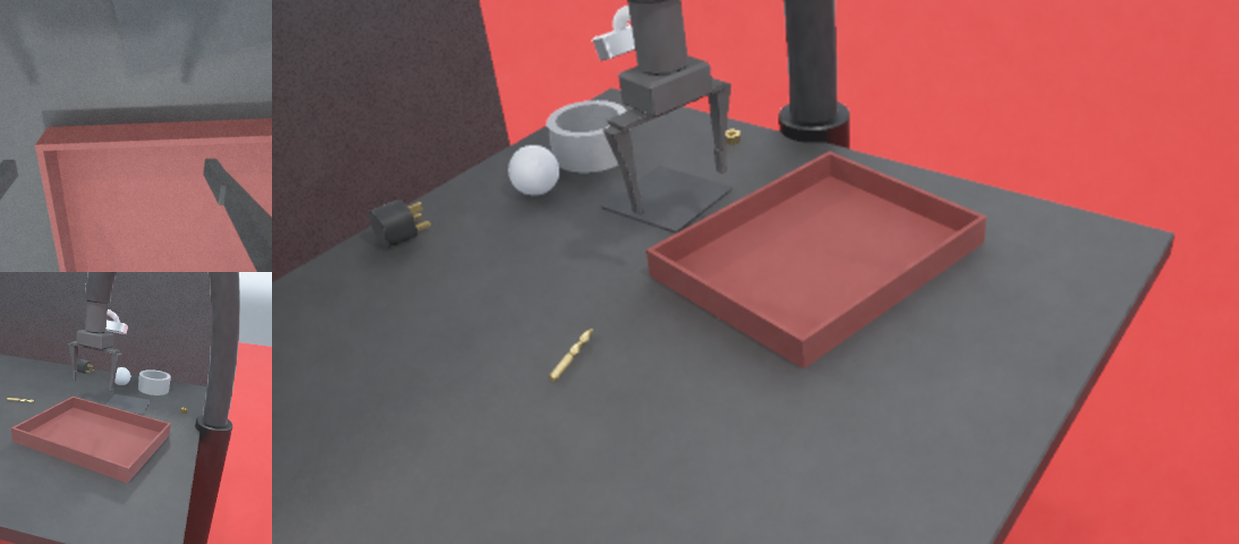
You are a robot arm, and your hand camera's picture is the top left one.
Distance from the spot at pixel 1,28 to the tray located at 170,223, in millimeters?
215 mm
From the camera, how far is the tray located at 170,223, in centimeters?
25.0 cm
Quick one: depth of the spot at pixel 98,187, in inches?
9.1 in
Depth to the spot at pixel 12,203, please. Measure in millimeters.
239 mm
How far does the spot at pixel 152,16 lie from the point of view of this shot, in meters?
0.173 m
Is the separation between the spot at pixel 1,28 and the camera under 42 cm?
yes
